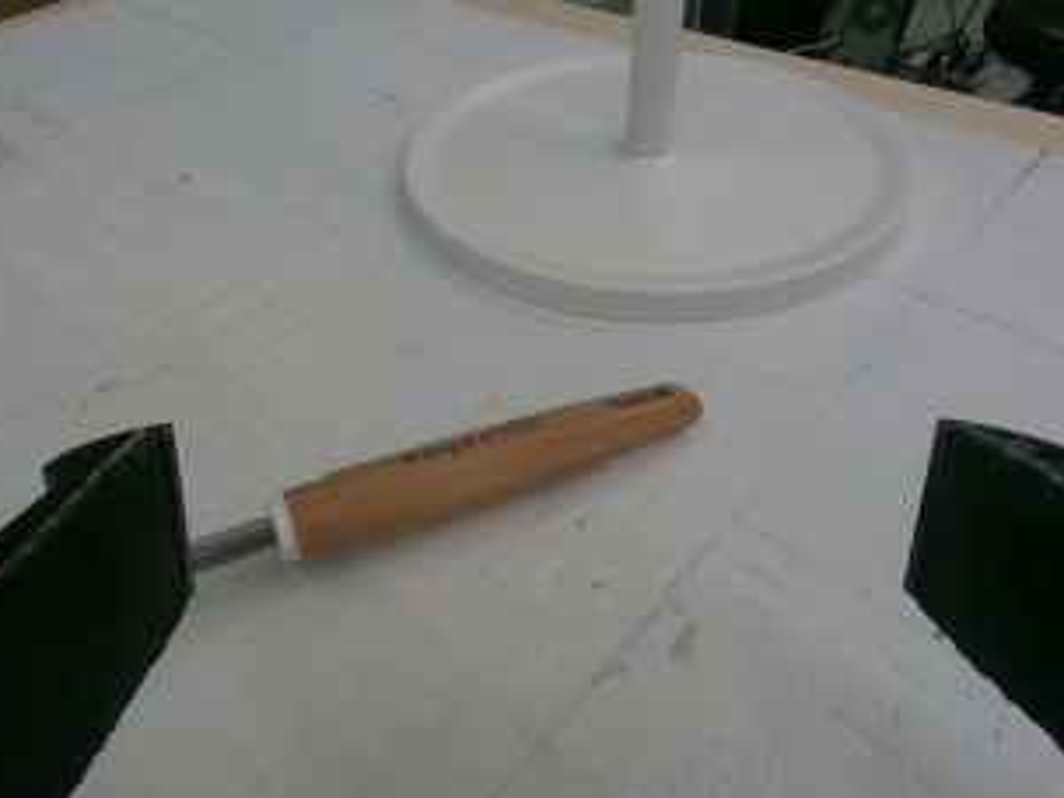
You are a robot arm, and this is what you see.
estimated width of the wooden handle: 1.8 centimeters
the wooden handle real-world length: 11.8 centimeters
